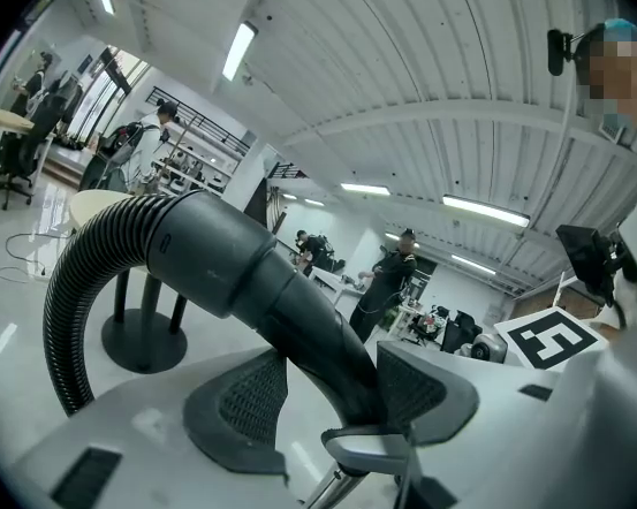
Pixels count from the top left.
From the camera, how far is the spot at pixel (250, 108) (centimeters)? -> 293.6
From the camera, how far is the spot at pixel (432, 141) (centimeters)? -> 172.0
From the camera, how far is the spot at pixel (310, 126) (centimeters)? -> 273.5
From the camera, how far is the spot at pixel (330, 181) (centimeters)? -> 485.0
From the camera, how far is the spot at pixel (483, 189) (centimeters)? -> 180.7
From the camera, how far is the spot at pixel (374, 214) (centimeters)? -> 514.1
